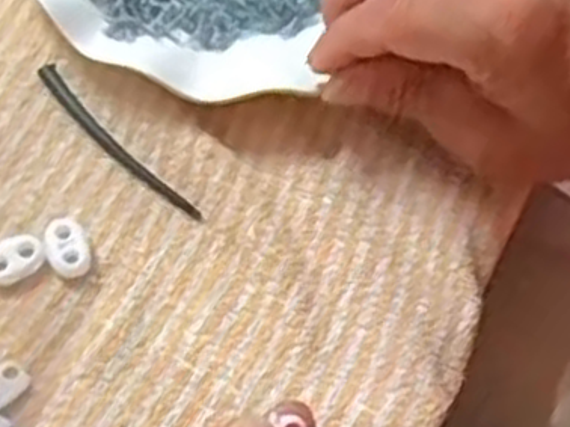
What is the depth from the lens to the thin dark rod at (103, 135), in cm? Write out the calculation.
Edge pixels: (41, 66), (196, 222)
True span parallel to the image plane ≈ 8.3 cm
Apparent span = √((196 − 41)² + (222 − 66)²) = 220 px
Focal length ≈ 1050 px
Distance = focal length × true span / apparent span = 1050 × 8.3 / 220 = 39.6 cm
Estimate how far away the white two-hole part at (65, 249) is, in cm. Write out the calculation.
Edge pixels: (68, 216), (68, 281)
True span parallel to the image plane ≈ 2.3 cm
Apparent span = 281 − 216 = 65 px
Distance = focal length × true span / apparent span = 1050 × 2.3 / 65 = 37.2 cm
